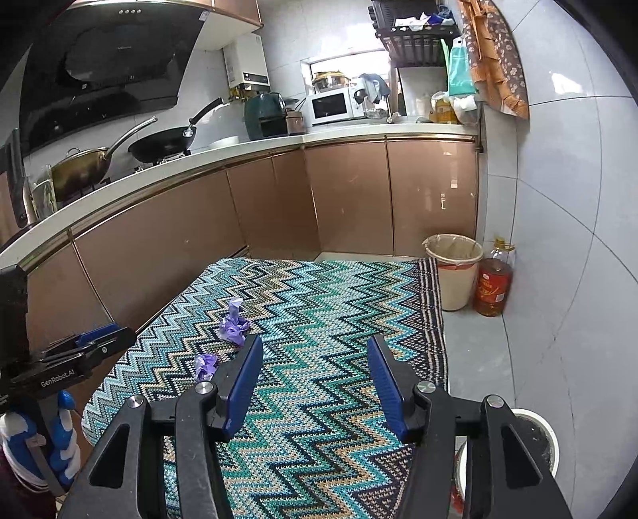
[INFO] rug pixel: (339,399)
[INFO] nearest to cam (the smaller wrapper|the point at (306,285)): the smaller wrapper
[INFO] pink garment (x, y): can't see any pink garment
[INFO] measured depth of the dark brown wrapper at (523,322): not visible
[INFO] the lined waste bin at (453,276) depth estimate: 0.895 meters
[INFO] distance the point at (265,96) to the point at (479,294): 1.538 meters
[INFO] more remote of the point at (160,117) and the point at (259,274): the point at (160,117)
